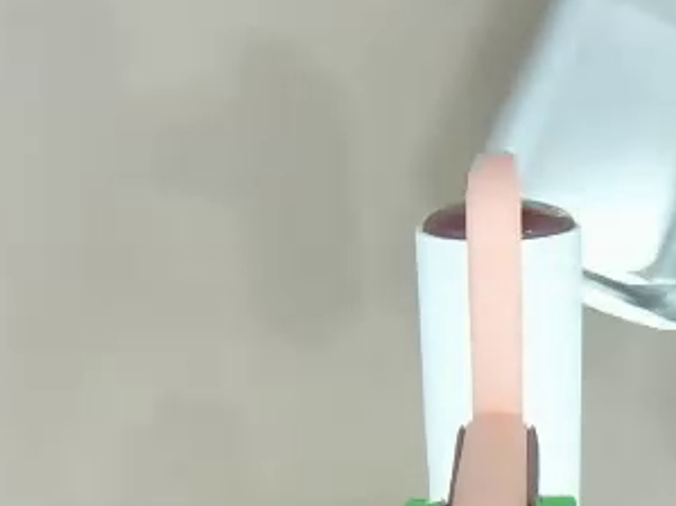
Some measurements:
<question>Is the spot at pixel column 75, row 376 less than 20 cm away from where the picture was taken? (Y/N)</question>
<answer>N</answer>
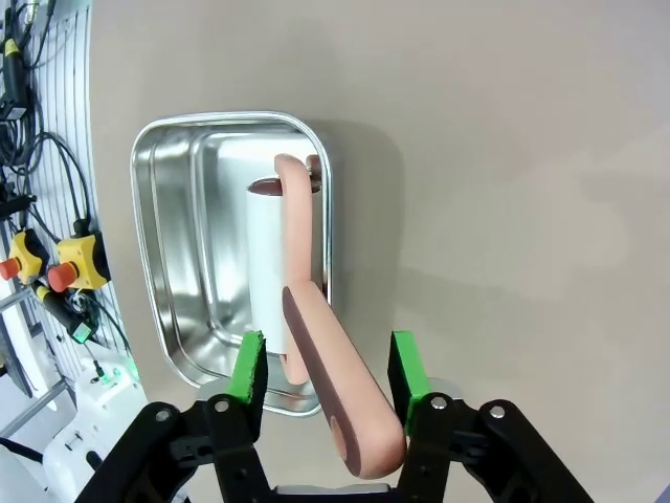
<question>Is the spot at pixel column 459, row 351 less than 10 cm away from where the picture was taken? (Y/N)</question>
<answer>N</answer>
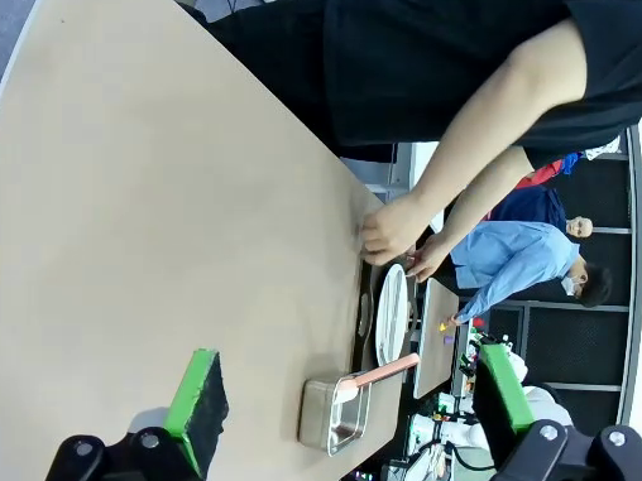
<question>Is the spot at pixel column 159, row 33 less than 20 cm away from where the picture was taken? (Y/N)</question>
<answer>N</answer>
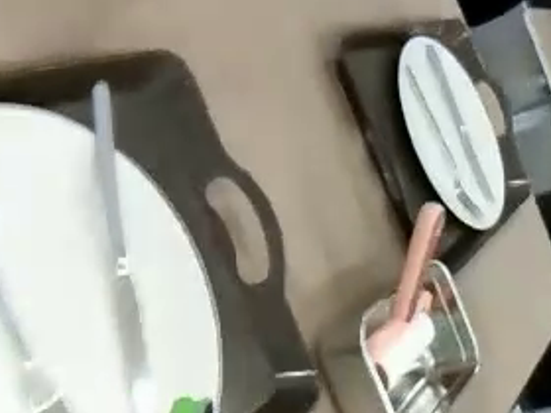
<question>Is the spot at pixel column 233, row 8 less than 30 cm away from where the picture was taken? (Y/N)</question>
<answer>N</answer>
